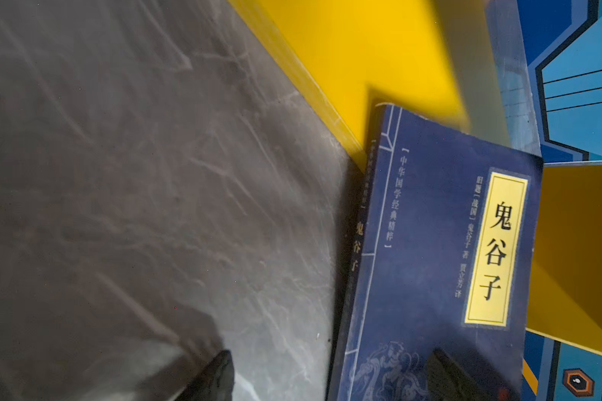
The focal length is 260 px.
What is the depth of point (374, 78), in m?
0.137
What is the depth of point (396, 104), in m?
0.154
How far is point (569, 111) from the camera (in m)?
0.485
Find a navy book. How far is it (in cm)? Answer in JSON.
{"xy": [439, 284], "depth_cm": 15.2}
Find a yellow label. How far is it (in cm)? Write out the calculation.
Location: (487, 307)
Edge pixels: (484, 324), (507, 175)
Size in pixels = sqrt((507 - 484)^2 + (324 - 175)^2) = 151 px
Physical size ≈ 9.1 cm
Distance from the camera = focal length * physical size / size in pixels = 260 * 9.1 / 151 = 15.7 cm
